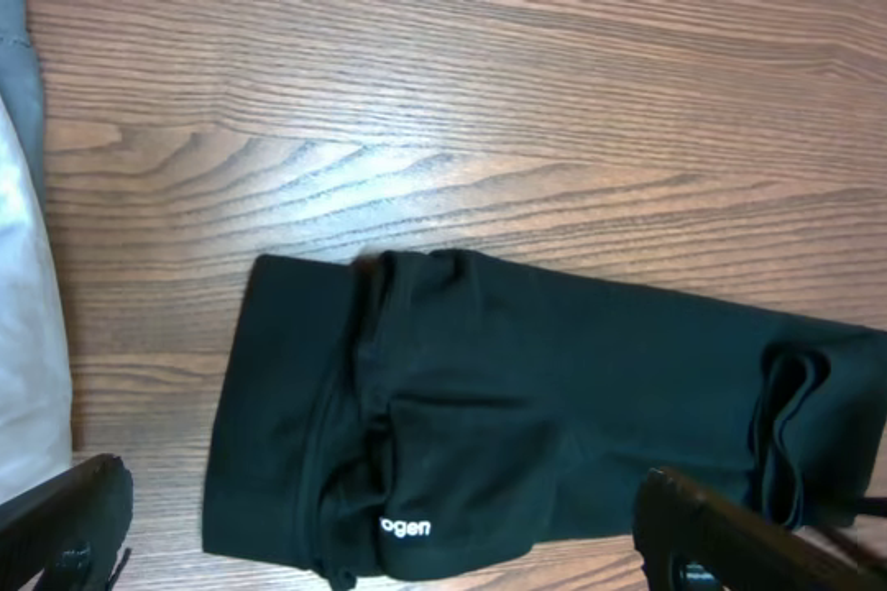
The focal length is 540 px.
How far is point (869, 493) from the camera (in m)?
0.460
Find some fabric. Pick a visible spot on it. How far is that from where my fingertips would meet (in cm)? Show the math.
Where the fingertips would meet: pixel (380, 485), depth ≈ 9.5 cm
Fabric: pixel (467, 388), depth ≈ 33.6 cm
Ahead = object depth - fingertip depth = 33.6 - 9.5 = 24.1 cm
Right of the fingertips ≈ 5.2 cm
Down from the fingertips ≈ 2.4 cm
Straight-line distance = √(ahead² + right² + down²) = √(24.1² + 5.2² + 2.4²) = 24.8 cm
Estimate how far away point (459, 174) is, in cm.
32.9
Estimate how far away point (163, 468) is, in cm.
30.5
